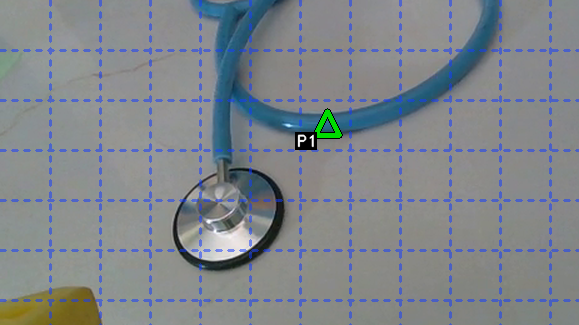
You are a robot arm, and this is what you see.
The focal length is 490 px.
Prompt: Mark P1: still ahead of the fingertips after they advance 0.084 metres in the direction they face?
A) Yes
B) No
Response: A) Yes

